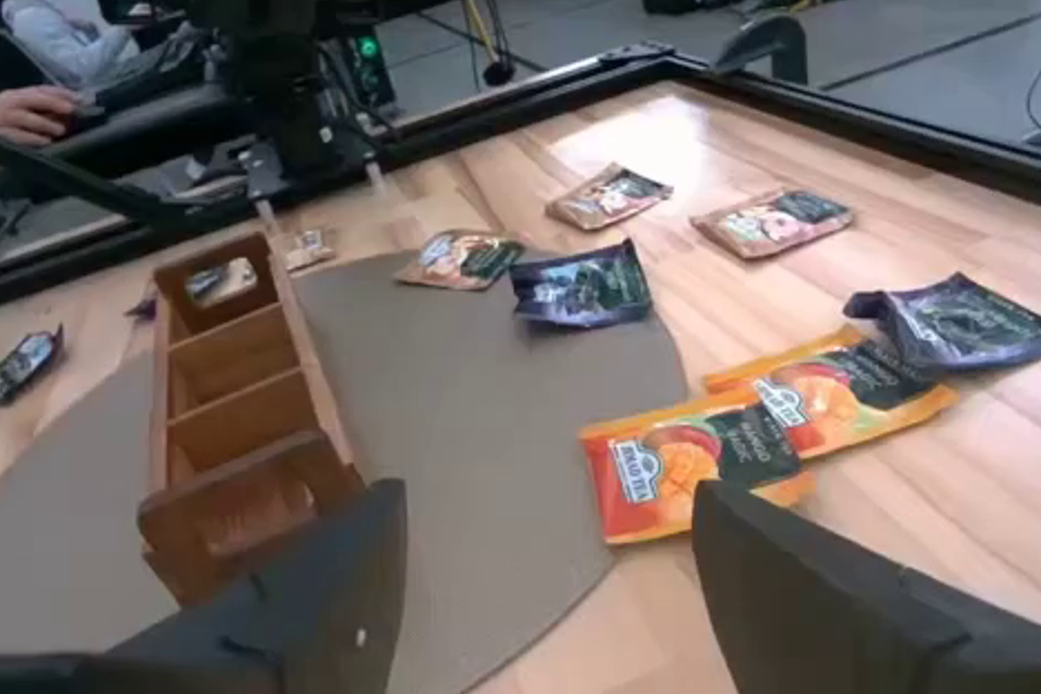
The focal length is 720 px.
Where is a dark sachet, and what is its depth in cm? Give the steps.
Pixel: (581, 290)
Edge pixels: (517, 305), (643, 277)
Apparent size = √((643 − 517)² + (305 − 277)²) = 129 px
True size ≈ 7.1 cm
Distance from the camera = focal length × true size ÷ apparent size = 720 × 7.1 ÷ 129 = 39.6 cm
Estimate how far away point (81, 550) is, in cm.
33.6
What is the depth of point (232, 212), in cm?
67.7
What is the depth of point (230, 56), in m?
0.61
